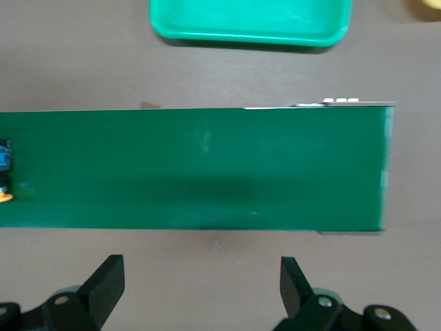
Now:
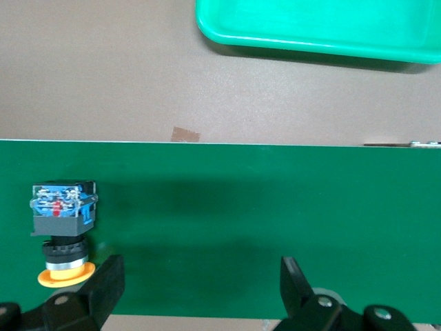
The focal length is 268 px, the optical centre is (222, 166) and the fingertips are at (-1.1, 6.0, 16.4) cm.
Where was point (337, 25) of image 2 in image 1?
[257, 19]
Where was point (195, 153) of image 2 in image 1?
[141, 116]
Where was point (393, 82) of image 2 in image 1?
[300, 61]
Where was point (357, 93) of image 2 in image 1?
[273, 70]
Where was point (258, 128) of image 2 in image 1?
[202, 100]
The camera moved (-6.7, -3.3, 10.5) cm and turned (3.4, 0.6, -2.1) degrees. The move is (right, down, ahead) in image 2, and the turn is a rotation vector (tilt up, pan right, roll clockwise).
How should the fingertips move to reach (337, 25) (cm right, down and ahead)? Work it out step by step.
Match in image 1: (257, 19)
Lens distortion: small
Without the rotation = (257, 19) rotated by (-3.4, -0.6, 2.1) degrees = (258, 41)
Disparity in x = 258 - 337 = -79 px
Pixels from centre = 258 - 222 = 36 px
Depth = (focal length × move right - pixels from centre × move ahead) / disparity = (268 × (-6.7) - 36 × 10.5) / (-79) = (-1795.6 - 378) / (-79) = -2173.6 / (-79) = 27.5 cm
Right of the camera ≈ 12.0 cm
Down from the camera ≈ -14.7 cm
Offset = (right, down, depth) - fingertips = (12.0, -14.7, 27.5) - (-1.1, 6.0, 16.4) = (13.1, -20.7, 11.1) cm
If I closed now, would that point be between the fingertips? no
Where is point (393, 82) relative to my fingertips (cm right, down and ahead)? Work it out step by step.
Match in image 1: (300, 61)
Lens distortion: small
Without the rotation = (300, 61) rotated by (-3.4, -0.6, 2.1) degrees = (299, 82)
Disparity in x = 299 - 393 = -94 px
Pixels from centre = 299 - 222 = 77 px
Depth = (focal length × move right - pixels from centre × move ahead) / disparity = (268 × (-6.7) - 77 × 10.5) / (-94) = (-1795.6 - 808.5) / (-94) = -2604.1 / (-94) = 27.7 cm
Right of the camera ≈ 18.0 cm
Down from the camera ≈ -8.9 cm
Offset = (right, down, depth) - fingertips = (18.0, -8.9, 27.7) - (-1.1, 6.0, 16.4) = (19.1, -14.9, 11.3) cm
If I closed now, would that point be between the fingertips? no
